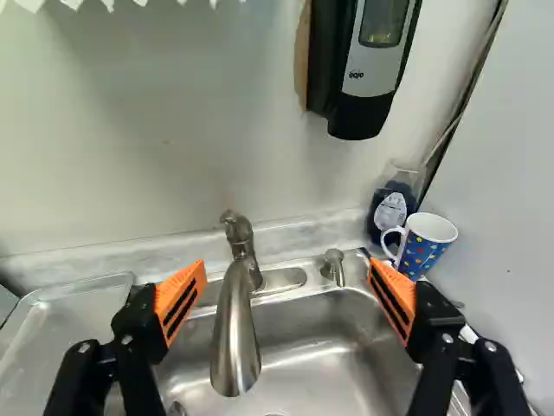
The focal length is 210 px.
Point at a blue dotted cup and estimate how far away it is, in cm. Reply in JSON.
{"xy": [428, 233], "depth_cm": 40.5}
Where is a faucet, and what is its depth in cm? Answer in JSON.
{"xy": [235, 364], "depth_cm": 19.6}
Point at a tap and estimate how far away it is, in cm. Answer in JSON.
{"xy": [331, 270], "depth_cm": 48.4}
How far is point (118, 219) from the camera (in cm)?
41.6
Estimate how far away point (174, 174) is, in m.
0.386
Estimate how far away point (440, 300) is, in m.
0.120
